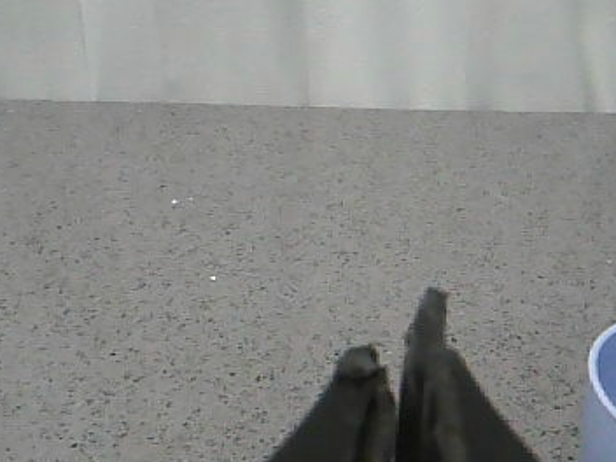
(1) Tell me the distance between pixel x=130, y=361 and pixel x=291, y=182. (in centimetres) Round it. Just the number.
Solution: 22
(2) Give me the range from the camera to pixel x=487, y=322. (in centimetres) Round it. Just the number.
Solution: 48
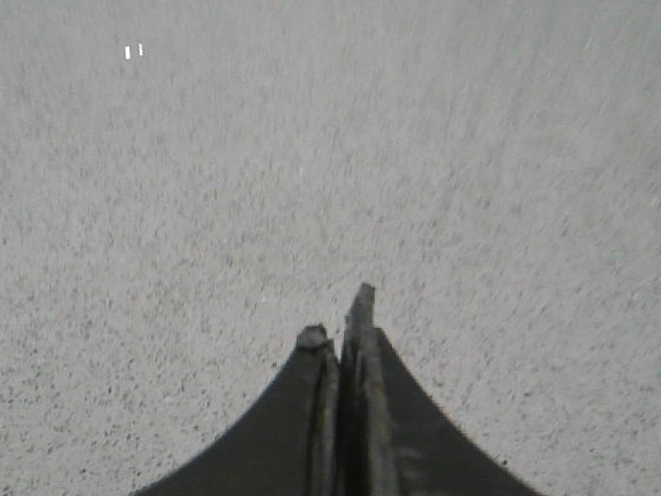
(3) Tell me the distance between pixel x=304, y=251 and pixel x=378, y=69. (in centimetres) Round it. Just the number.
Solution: 22
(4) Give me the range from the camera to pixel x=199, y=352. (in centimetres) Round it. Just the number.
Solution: 35
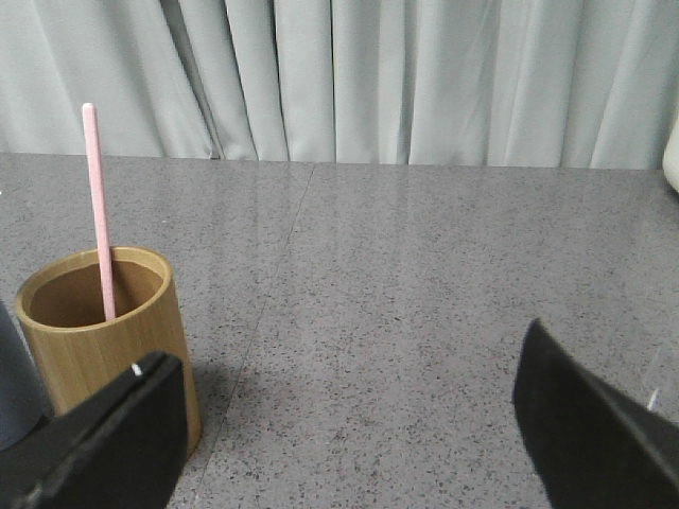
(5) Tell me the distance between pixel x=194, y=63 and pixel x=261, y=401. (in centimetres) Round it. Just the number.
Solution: 52
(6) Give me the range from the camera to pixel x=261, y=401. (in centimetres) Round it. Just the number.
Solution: 39
